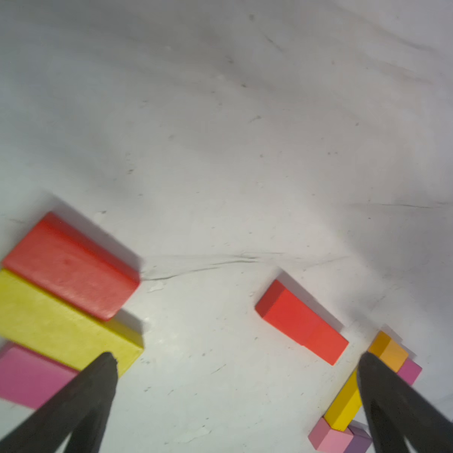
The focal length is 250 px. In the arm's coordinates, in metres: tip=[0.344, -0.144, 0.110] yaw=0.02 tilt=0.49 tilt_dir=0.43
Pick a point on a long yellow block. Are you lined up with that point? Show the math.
Long yellow block: pixel (345, 406)
Spot straight below the gripper: (181, 266)
Offset right in the image: about 0.173 m
Offset up in the image: about -0.199 m
Image right, in the arm's axes = (cos(yaw), sin(yaw)) = (cos(0.02), sin(0.02)) = (1.000, 0.020)
Image up, in the arm's axes = (-sin(yaw), cos(yaw)) = (-0.020, 1.000)
Move = offset right * image right + offset up * image up = 0.173 * (1.000, 0.020) + (-0.199) * (-0.020, 1.000) = (0.177, -0.196) m
Target = tip + move = (0.344, -0.144) + (0.177, -0.196) = (0.521, -0.340) m
Length of the move = sqrt(0.177^2 + (-0.196)^2) = 0.264 m
Lined up (within 0.02 m)? 0.264 >= 0.02, so no
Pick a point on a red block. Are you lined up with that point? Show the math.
Red block: pixel (56, 258)
Spot straight below the gripper: (181, 266)
Offset right in the image: about -0.067 m
Offset up in the image: about 0.023 m
Image right, in the arm's axes = (cos(yaw), sin(yaw)) = (cos(0.02), sin(0.02)) = (1.000, 0.020)
Image up, in the arm's axes = (-sin(yaw), cos(yaw)) = (-0.020, 1.000)
Move = offset right * image right + offset up * image up = -0.067 * (1.000, 0.020) + 0.023 * (-0.020, 1.000) = (-0.067, 0.022) m
Target = tip + move = (0.344, -0.144) + (-0.067, 0.022) = (0.277, -0.122) m
Length of the move = sqrt((-0.067)^2 + 0.022^2) = 0.071 m
Lined up (within 0.02 m)? 0.071 >= 0.02, so no
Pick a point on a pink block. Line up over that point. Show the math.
Pink block: pixel (20, 376)
Spot straight below the gripper: (181, 266)
Offset right in the image: about -0.094 m
Offset up in the image: about -0.037 m
Image right, in the arm's axes = (cos(yaw), sin(yaw)) = (cos(0.02), sin(0.02)) = (1.000, 0.020)
Image up, in the arm's axes = (-sin(yaw), cos(yaw)) = (-0.020, 1.000)
Move = offset right * image right + offset up * image up = -0.094 * (1.000, 0.020) + (-0.037) * (-0.020, 1.000) = (-0.093, -0.039) m
Target = tip + move = (0.344, -0.144) + (-0.093, -0.039) = (0.251, -0.183) m
Length of the move = sqrt((-0.093)^2 + (-0.039)^2) = 0.101 m
Lined up before moving (within 0.02 m)? 0.101 >= 0.02, so no
